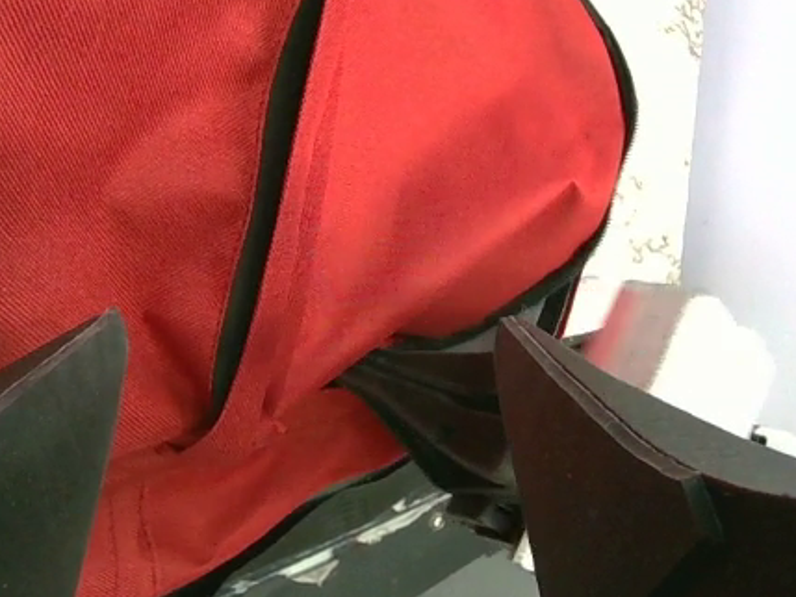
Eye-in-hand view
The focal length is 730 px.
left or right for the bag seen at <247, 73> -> Left
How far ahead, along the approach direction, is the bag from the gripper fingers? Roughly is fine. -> 9 cm
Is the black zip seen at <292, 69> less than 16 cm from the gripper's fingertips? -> Yes
